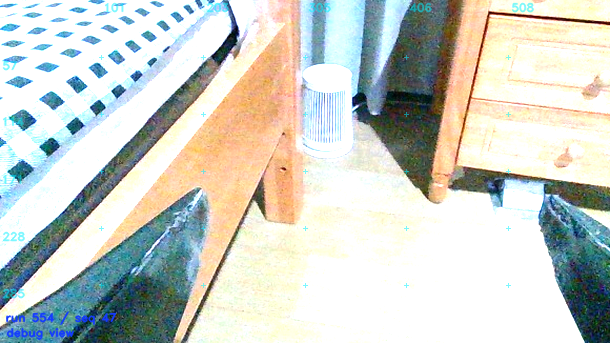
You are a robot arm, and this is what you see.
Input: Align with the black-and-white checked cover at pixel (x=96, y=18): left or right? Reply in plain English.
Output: Relative to my fingers, the black-and-white checked cover at pixel (x=96, y=18) is on my left.
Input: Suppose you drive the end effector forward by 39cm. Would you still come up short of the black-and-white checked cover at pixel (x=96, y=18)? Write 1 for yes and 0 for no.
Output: 0
